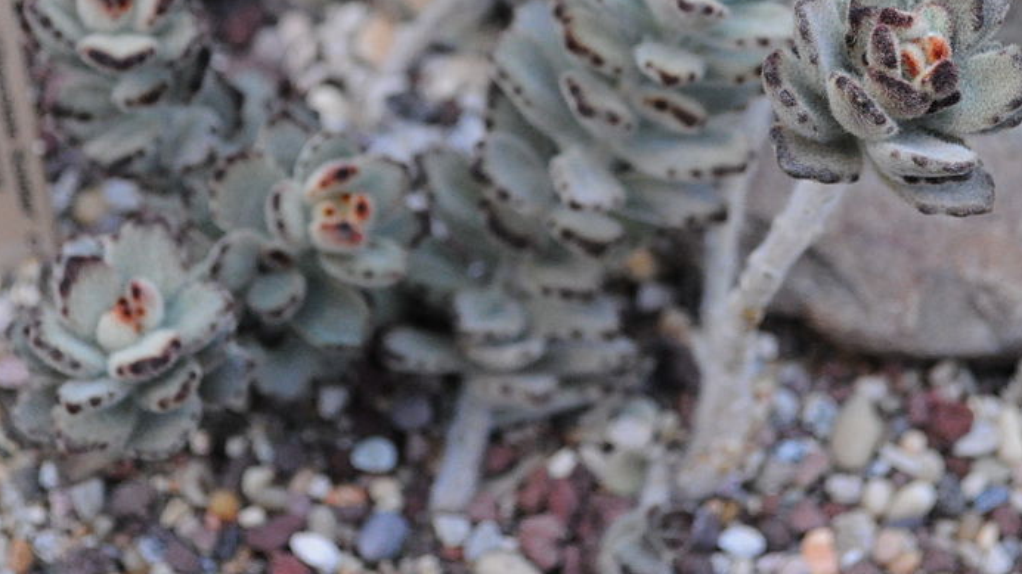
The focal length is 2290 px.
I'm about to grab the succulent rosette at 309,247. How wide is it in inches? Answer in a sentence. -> Measured across, the succulent rosette at 309,247 comes to 2.3 inches.
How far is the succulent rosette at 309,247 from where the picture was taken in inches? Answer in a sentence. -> The succulent rosette at 309,247 appears at a camera distance of 20.6 inches.
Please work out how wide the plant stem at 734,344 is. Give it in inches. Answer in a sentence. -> The plant stem at 734,344 measures 0.5 inches across.
